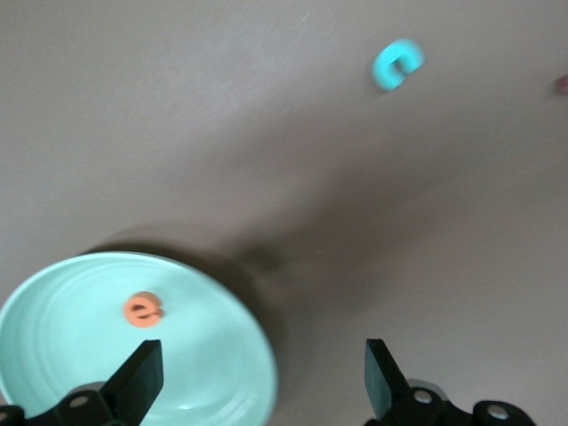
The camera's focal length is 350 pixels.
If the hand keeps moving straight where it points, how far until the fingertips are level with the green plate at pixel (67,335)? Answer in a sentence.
In the gripper's forward direction, the gap from the tips to the green plate at pixel (67,335) measures 8.8 centimeters.

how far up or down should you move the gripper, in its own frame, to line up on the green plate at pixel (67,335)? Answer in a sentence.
The TCP, moving up or down in the gripper frame to center on the green plate at pixel (67,335), needs to go 3.4 centimeters down.

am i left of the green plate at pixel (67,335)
no

